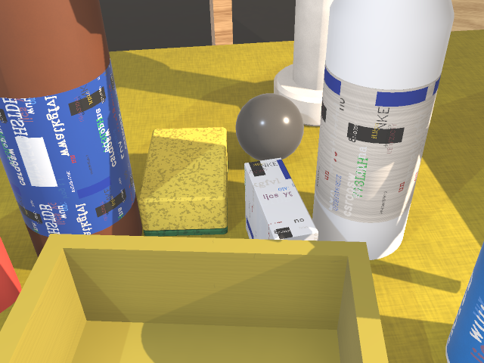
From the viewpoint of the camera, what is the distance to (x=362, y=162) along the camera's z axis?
35.2cm

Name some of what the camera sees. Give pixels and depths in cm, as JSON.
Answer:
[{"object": "ball", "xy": [269, 127], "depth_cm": 47.1}]

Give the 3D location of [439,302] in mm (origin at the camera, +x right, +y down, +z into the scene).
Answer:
(143, 88, 373)

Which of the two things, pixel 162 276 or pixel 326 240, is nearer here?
pixel 162 276

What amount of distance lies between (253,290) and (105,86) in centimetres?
16.5

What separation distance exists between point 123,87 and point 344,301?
17.33 inches

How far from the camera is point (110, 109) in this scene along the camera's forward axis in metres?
0.349

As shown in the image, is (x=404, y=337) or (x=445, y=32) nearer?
(x=445, y=32)

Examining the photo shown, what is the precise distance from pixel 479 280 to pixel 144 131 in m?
0.387

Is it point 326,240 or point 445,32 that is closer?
point 445,32

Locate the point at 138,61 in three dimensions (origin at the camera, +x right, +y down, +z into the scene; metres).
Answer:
(-0.144, -0.166, 0.713)

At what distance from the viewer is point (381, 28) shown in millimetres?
296

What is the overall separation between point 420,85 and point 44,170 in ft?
0.810

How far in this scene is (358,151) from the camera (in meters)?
0.349

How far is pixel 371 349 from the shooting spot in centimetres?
25.8

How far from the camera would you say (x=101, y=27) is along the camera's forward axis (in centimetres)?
32.6

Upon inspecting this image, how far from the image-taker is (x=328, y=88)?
0.346 metres

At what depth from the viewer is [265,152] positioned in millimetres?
483
